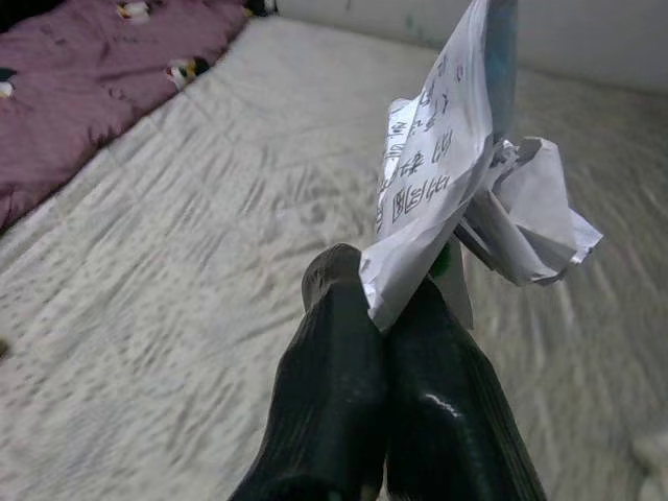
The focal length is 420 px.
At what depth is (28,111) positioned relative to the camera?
0.681 m

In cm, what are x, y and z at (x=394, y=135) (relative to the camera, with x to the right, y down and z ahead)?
(1.6, -2.9, 11.1)

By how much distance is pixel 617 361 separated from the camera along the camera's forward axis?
1.675 feet

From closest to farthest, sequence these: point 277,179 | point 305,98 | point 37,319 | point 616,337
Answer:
point 37,319
point 616,337
point 277,179
point 305,98

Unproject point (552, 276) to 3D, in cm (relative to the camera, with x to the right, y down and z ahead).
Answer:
(3.9, 0.5, 7.4)

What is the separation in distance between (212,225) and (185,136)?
239 millimetres

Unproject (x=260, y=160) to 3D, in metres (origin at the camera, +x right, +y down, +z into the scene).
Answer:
(-0.123, -0.146, 0.710)

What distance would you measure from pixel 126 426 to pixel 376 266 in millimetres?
408

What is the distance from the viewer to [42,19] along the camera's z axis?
3.024 ft

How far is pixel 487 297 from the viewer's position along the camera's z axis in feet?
1.825

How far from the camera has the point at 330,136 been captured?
2.602 feet

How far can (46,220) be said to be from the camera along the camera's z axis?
554 millimetres

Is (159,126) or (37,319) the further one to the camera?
(159,126)

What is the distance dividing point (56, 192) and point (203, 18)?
26.21 inches

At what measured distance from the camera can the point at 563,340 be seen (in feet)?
1.715

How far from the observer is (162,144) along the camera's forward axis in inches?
27.81

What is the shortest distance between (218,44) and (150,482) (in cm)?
91.9

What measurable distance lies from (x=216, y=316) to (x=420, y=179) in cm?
44.1

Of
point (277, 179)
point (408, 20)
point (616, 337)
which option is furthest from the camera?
point (408, 20)

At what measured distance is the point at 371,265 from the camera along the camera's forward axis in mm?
67

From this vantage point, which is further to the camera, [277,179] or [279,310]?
[277,179]

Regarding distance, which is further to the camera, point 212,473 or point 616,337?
point 616,337

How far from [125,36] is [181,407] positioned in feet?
2.824
